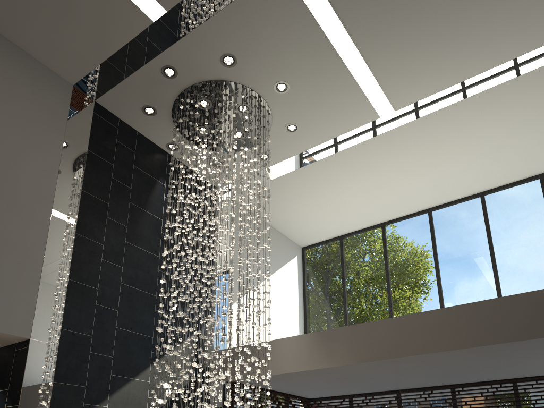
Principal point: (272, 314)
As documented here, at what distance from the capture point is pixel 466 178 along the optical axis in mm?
7273

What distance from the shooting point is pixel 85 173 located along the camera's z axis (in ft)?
17.7

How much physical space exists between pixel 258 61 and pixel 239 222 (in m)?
1.89

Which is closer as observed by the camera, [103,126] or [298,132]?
[103,126]

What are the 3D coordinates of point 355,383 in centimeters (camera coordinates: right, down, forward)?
(127, 106, 697)

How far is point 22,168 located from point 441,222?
6379mm

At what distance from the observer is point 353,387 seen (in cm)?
725

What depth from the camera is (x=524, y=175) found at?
7.21 metres

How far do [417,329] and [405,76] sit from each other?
9.73 feet

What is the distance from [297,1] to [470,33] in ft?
6.16

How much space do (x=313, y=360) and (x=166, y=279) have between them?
2248mm

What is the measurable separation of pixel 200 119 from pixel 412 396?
526 cm

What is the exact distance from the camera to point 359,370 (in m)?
5.98

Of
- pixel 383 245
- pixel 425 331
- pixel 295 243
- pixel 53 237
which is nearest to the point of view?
pixel 53 237

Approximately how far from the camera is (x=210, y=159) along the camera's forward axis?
6233mm

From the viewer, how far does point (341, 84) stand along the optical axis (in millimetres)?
5473

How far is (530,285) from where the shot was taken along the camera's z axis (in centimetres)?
686

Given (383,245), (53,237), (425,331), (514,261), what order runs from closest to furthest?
1. (53,237)
2. (425,331)
3. (514,261)
4. (383,245)

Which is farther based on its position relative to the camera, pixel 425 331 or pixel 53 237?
pixel 425 331

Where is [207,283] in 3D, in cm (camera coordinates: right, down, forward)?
(-66, -32, 472)

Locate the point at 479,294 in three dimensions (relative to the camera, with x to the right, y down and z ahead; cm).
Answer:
(329, -31, 725)

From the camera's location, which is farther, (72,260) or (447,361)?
(447,361)

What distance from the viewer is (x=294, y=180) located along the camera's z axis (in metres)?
7.30
